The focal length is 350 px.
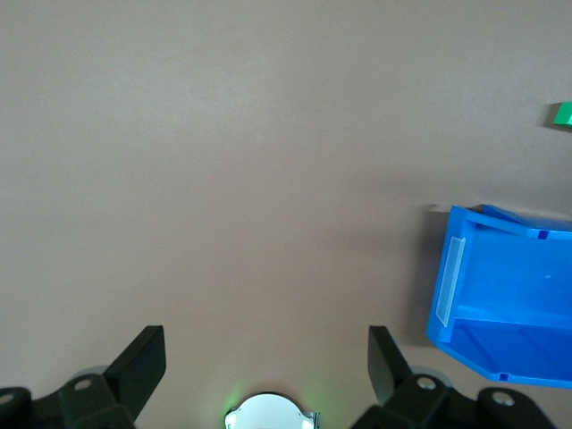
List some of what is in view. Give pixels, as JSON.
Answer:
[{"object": "green cube", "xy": [562, 114]}]

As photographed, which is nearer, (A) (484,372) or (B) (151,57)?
(A) (484,372)

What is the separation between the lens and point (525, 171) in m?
0.58

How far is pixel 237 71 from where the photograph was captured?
1.876 ft

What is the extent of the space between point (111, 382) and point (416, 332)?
2.147 ft

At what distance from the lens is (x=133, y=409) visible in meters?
0.12

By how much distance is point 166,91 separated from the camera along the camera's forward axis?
1.924ft

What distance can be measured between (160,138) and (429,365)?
0.67 meters

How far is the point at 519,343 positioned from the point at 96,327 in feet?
2.65

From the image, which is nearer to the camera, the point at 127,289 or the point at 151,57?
the point at 151,57

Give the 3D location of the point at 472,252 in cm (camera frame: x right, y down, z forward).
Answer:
(33.3, 6.2, 62.2)

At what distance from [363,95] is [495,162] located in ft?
0.83

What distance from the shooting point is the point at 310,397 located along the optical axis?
71.7cm

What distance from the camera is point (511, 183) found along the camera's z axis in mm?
591

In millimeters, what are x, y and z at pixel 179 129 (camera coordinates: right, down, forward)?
(-190, -155, 600)

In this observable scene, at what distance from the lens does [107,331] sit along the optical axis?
27.82 inches

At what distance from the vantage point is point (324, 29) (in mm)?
549

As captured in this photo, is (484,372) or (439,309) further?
(439,309)
